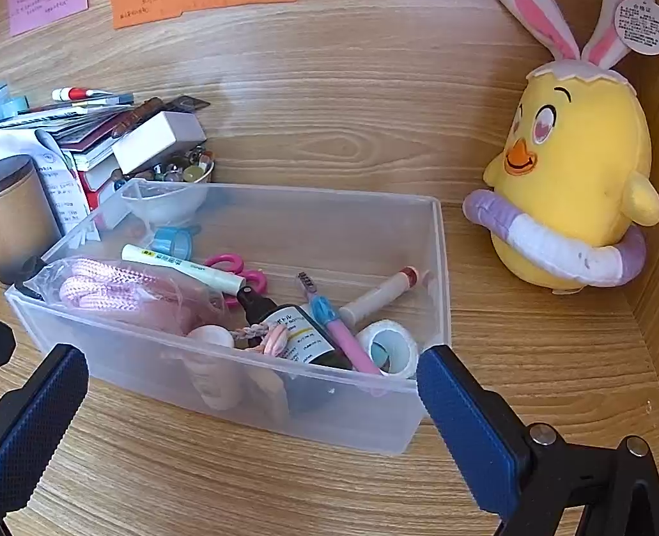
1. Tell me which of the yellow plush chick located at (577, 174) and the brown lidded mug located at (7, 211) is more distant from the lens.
the brown lidded mug
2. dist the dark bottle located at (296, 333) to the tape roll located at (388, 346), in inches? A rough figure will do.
2 in
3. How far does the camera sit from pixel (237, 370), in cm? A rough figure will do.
17 cm
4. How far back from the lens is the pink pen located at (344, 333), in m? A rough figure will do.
0.22 m
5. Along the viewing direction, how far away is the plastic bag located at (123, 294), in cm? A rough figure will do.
17 cm
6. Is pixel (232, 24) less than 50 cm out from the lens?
yes
